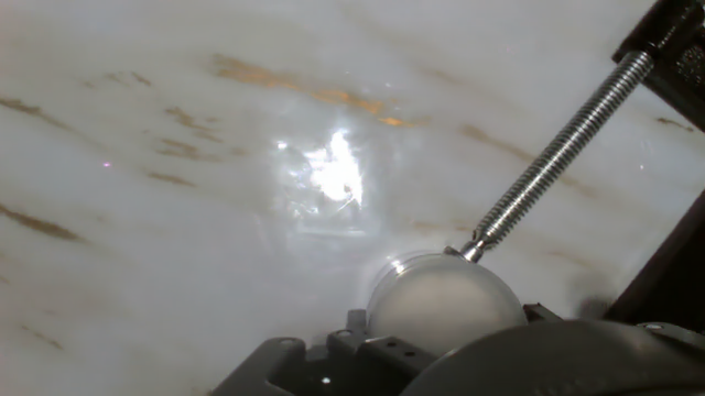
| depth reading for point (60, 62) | 298 mm |
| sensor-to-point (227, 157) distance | 292 mm |
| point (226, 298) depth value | 285 mm |
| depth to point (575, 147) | 281 mm |
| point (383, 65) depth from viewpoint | 297 mm |
